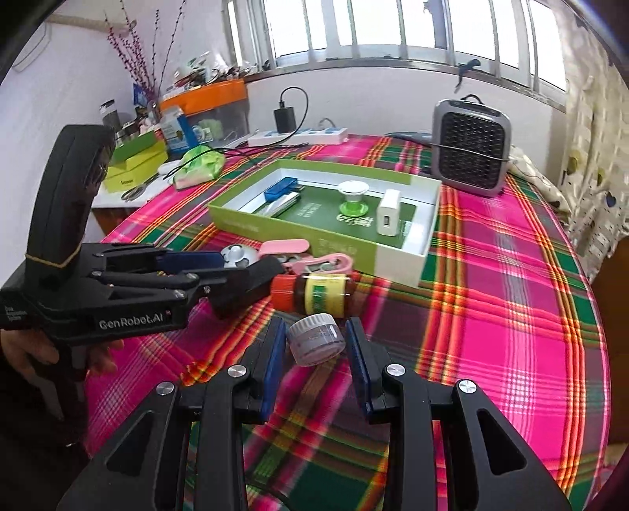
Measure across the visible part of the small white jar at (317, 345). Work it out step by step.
Actual span ≈ 2.5 cm
Edges: (306, 316), (324, 362)
Apparent span = sqrt((324 - 306)^2 + (362 - 316)^2) = 49 px
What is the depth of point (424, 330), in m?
0.157
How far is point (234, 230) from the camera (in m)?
0.267
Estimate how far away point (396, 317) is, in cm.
16.9
